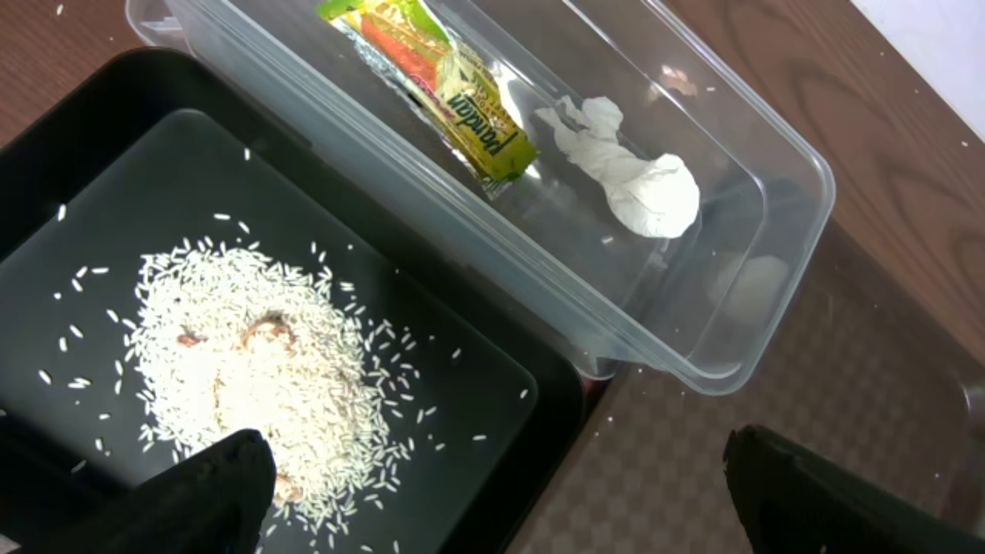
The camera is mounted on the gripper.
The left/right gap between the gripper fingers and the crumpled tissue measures 77 millimeters right.
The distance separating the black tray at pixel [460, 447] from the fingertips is 191 millimeters.
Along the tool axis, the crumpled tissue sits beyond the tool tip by 209 millimeters.
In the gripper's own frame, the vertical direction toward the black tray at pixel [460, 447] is down.
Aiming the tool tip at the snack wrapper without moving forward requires 32 millimeters left and 42 millimeters up.
